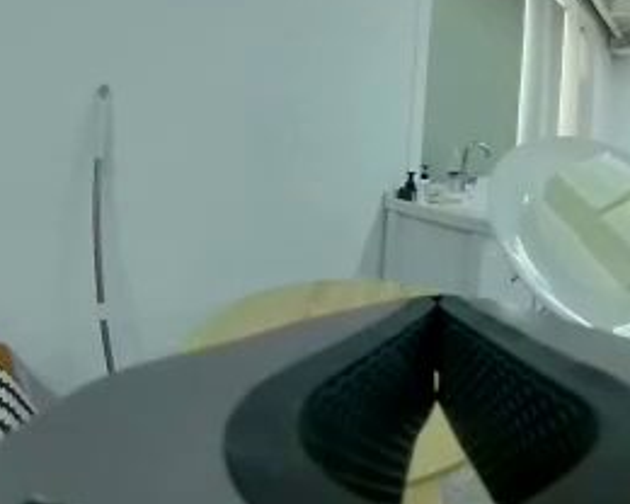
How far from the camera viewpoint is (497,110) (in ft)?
5.925

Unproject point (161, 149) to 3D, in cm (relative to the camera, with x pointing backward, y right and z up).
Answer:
(-91.5, -39.1, 23.3)

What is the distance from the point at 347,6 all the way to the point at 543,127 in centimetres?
187.9

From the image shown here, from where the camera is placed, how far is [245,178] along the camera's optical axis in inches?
42.12

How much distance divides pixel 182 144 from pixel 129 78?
0.206 metres

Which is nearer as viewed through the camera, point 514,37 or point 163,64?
point 163,64

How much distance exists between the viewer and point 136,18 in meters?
0.755

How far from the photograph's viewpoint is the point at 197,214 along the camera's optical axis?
102.9cm

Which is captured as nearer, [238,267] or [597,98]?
[238,267]

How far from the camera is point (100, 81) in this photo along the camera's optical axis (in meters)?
0.776

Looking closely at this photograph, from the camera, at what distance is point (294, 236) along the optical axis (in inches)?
48.38

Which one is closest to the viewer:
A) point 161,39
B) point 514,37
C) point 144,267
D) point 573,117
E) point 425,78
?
point 161,39

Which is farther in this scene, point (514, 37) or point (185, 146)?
point (514, 37)

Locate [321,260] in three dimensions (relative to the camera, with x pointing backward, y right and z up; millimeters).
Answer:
(-1328, 20, -30)

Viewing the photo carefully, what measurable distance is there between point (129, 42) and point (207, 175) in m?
0.384

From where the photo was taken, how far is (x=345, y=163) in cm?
124.1

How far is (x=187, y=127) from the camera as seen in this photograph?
3.042ft

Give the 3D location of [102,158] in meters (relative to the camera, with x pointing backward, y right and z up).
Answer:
(-0.849, -0.505, 0.184)

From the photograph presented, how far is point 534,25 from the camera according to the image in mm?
1775

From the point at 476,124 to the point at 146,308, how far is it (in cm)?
164.9

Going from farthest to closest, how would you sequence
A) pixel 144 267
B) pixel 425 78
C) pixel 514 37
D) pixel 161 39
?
1. pixel 514 37
2. pixel 425 78
3. pixel 144 267
4. pixel 161 39

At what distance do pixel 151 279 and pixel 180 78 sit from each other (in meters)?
0.516

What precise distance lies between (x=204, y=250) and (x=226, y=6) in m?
0.659
